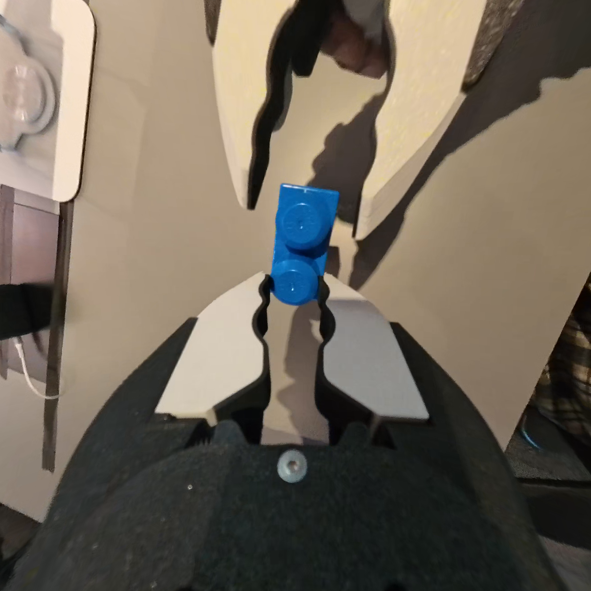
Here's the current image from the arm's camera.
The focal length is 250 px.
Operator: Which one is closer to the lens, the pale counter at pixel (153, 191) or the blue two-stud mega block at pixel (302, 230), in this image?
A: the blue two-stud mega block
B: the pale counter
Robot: A
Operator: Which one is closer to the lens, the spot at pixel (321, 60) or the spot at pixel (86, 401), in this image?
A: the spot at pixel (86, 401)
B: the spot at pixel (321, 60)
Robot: B
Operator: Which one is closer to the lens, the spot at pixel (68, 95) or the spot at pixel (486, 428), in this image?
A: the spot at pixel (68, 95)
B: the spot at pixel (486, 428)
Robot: B
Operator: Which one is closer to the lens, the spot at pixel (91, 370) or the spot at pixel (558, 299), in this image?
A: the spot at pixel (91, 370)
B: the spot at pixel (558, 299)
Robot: B
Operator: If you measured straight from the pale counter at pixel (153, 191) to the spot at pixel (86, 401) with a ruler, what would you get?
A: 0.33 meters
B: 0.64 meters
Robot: A
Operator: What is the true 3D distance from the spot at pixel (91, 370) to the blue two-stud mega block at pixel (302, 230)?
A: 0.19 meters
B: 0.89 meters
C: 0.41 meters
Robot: C
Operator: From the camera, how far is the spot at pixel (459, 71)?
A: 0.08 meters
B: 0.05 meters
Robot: A
